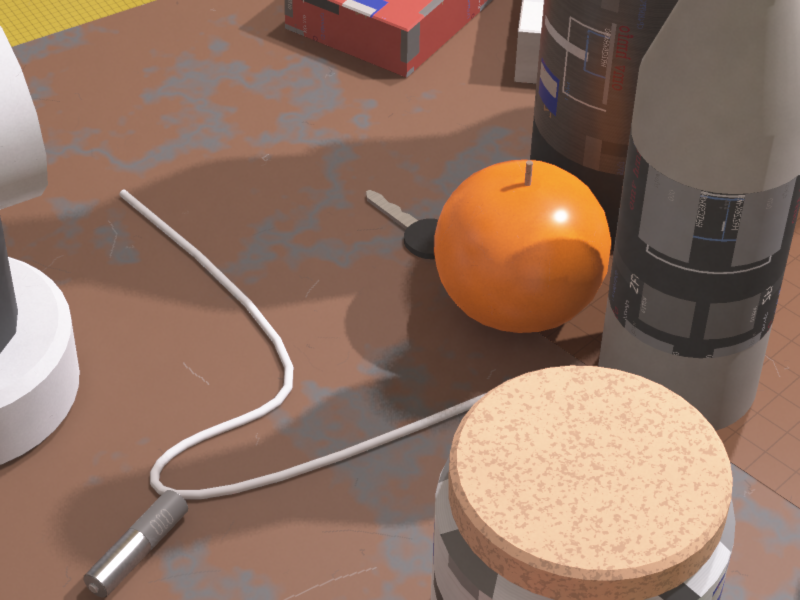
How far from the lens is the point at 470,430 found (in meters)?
0.496

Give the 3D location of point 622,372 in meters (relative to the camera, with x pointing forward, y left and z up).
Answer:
(0.513, -0.066, -0.022)

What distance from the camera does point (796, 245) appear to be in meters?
0.711

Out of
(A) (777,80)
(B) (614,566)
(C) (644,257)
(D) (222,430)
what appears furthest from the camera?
(D) (222,430)

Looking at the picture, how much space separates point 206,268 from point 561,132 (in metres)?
0.151

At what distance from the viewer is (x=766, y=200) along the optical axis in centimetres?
55.9

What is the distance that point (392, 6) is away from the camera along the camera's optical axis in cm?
78.4

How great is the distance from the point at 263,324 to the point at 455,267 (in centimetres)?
8.1

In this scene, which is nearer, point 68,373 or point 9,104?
point 9,104

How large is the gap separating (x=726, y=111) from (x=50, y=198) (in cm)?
31.2

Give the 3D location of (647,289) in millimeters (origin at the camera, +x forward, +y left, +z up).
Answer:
(595, -85, 4)

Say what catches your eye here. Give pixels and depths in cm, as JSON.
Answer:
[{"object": "jar", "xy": [583, 494], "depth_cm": 47.9}]

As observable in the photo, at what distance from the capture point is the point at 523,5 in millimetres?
783

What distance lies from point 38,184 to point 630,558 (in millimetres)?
230

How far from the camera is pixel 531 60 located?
77.9 cm

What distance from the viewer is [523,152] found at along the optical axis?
75.2 centimetres

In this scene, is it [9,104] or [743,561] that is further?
[743,561]

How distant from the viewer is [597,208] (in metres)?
0.647
